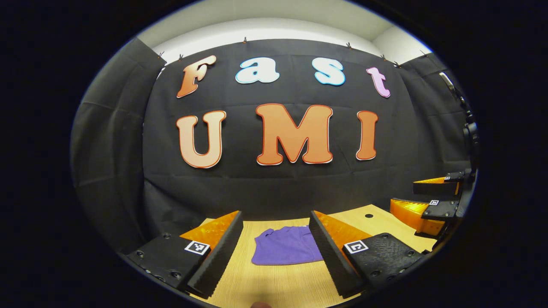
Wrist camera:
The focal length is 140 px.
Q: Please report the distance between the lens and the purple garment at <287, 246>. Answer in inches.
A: Looking through the camera, the purple garment at <287, 246> is about 20.2 in away.
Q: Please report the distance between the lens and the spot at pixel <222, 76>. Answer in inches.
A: Looking through the camera, the spot at pixel <222, 76> is about 25.1 in away.
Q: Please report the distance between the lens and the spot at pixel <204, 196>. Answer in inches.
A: Looking through the camera, the spot at pixel <204, 196> is about 28.0 in away.
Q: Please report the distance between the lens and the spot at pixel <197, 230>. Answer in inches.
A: Looking through the camera, the spot at pixel <197, 230> is about 3.6 in away.
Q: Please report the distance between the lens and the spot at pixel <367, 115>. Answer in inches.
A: Looking through the camera, the spot at pixel <367, 115> is about 25.0 in away.
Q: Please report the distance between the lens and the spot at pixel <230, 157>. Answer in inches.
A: Looking through the camera, the spot at pixel <230, 157> is about 26.8 in away.
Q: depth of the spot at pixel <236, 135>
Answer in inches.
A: The distance between the lens and the spot at pixel <236, 135> is 26.2 in.
